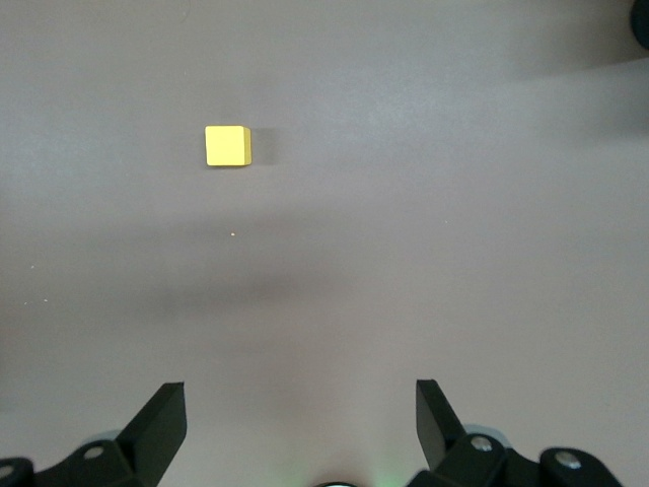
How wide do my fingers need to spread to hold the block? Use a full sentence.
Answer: To grasp the block, the gripper must open about 6 centimetres.
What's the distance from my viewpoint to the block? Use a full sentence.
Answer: The depth of the block is 49 centimetres.
